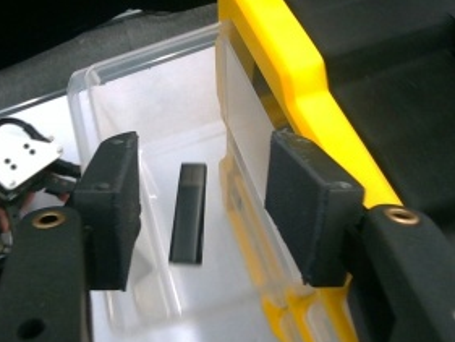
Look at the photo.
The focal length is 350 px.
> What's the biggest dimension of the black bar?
Around 5.9 cm
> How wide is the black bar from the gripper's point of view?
Around 1.6 cm
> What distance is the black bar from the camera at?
Around 20.2 cm
